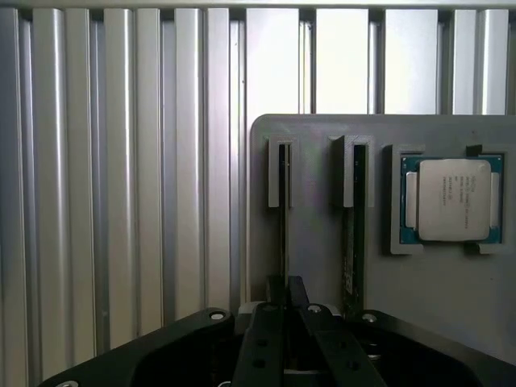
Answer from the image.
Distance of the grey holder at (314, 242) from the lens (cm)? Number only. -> 17.5
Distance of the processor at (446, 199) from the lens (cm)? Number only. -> 16.1
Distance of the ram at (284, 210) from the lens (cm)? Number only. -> 15.6
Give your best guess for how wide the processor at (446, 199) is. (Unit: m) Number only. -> 0.053
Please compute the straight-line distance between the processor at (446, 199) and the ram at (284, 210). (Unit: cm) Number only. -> 8.4
